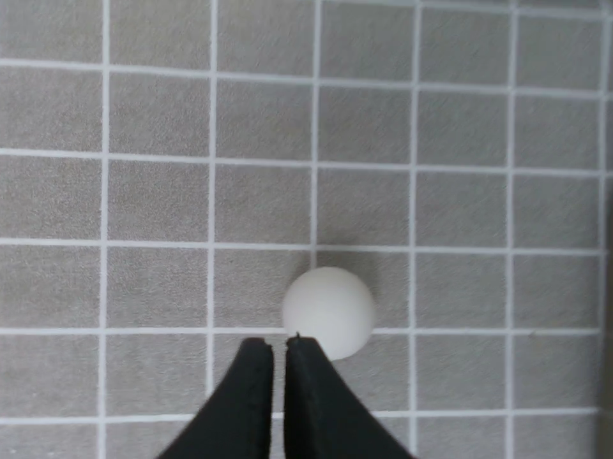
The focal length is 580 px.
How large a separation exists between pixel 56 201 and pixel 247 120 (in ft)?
0.305

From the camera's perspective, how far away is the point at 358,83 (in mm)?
275

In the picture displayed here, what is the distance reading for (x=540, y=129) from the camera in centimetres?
28.9

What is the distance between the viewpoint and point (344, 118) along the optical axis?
27.3cm

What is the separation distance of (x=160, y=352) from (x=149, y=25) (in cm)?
14.8

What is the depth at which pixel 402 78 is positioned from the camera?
27.8 centimetres

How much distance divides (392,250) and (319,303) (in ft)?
0.174

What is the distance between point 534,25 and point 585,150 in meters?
0.065

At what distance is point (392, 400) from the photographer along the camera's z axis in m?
0.272

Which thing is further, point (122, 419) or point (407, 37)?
point (407, 37)

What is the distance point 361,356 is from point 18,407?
0.154 m

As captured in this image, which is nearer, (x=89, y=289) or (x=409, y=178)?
(x=89, y=289)

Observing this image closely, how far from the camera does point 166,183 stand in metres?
0.258

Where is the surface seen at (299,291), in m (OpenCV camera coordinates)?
(-0.003, 0.026, 0.245)

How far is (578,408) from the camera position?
286mm

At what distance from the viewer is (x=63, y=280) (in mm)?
249

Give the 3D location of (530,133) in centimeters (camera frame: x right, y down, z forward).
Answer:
(10.8, -4.6, 28.8)

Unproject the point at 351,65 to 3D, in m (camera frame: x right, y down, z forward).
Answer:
(0.021, -0.077, 0.274)

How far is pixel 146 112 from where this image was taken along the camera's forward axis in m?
0.257

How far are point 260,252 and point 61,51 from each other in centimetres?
12.6
